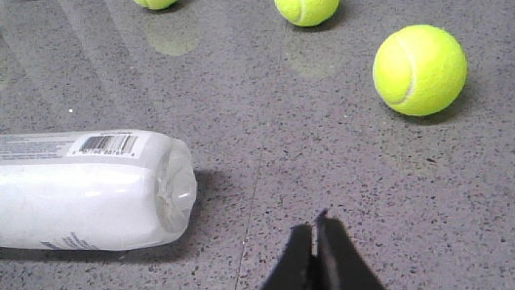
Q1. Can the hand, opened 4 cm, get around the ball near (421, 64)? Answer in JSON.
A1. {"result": false}

